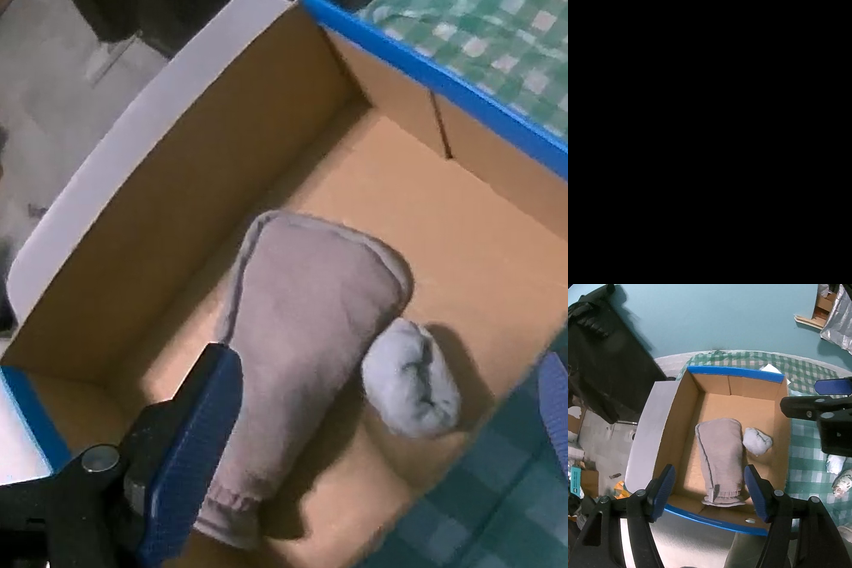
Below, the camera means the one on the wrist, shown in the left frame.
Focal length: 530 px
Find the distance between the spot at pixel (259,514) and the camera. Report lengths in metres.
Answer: around 0.321 metres
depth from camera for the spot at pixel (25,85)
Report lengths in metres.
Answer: around 1.779 metres
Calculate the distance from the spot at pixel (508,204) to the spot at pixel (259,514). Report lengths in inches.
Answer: around 10.0 inches
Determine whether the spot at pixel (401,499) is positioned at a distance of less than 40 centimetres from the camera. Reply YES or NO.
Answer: YES
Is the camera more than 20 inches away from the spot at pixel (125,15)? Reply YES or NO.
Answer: YES
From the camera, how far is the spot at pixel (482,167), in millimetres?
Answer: around 288 millimetres
